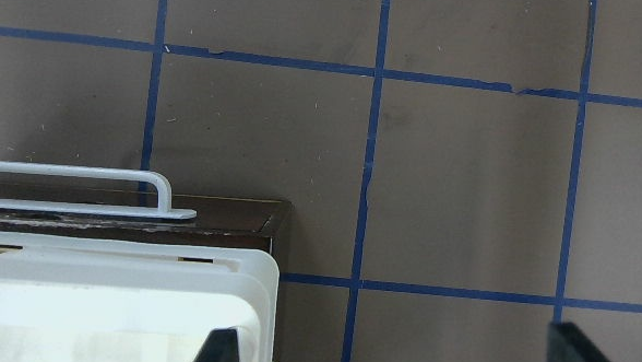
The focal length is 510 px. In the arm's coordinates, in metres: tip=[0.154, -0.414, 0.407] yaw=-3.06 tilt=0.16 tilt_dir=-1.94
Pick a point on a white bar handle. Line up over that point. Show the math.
White bar handle: pixel (164, 212)
Where the gripper would land: (340, 219)
Offset right in the picture ≈ -0.147 m
Offset up in the picture ≈ 0.023 m
Picture right, in the arm's axes = (cos(yaw), sin(yaw)) = (cos(-3.06), sin(-3.06)) = (-0.997, -0.082)
Picture up, in the arm's axes = (-sin(yaw), cos(yaw)) = (0.082, -0.997)
Move = offset right × picture right + offset up × picture up = -0.147 × (-0.997, -0.082) + 0.023 × (0.082, -0.997) = (0.148, -0.011) m
New position = tip + move = (0.154, -0.414) + (0.148, -0.011) = (0.302, -0.425) m
Length of the move = √(0.148² + (-0.011)²) = 0.148 m
Lined up before moving (within 0.02 m)? 0.148 ≥ 0.02, so no
